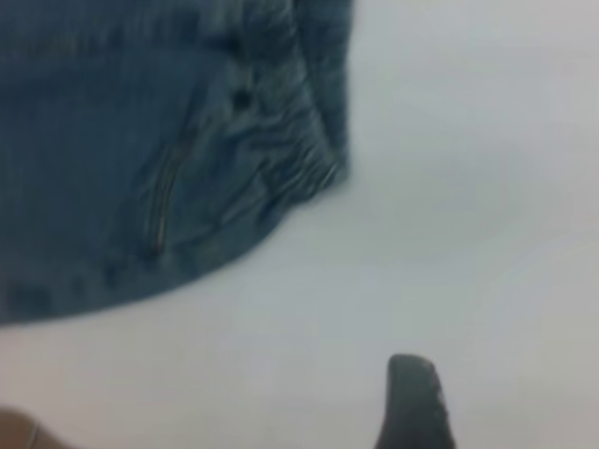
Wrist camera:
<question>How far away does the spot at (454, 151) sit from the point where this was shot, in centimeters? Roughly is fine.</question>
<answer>43 cm.</answer>
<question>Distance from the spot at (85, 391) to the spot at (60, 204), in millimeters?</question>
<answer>120 mm.</answer>
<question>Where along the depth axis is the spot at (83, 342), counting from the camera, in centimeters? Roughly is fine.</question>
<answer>43 cm.</answer>
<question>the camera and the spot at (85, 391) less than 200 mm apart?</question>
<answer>No.</answer>
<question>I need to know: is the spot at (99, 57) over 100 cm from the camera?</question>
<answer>No.</answer>
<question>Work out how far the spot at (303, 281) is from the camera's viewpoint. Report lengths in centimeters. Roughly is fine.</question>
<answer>42 cm.</answer>
